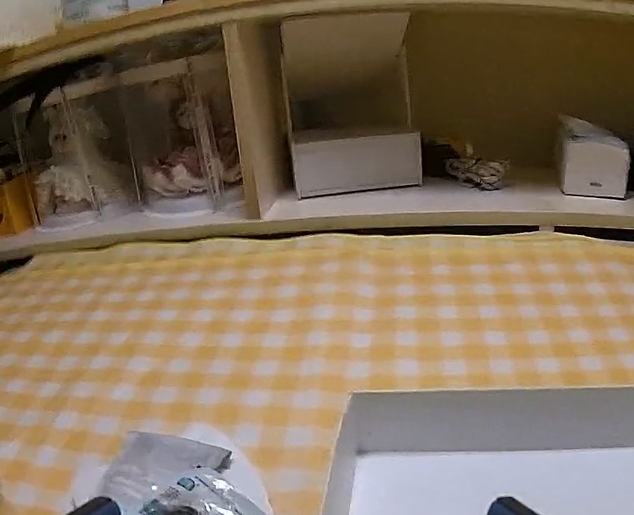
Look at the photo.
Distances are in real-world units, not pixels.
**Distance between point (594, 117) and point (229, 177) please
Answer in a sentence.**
It's about 57.7 cm.

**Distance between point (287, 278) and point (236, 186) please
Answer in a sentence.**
It's about 23.8 cm.

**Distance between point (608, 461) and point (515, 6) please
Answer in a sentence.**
It's about 49.4 cm.

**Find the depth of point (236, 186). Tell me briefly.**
Maybe 78.1 cm.

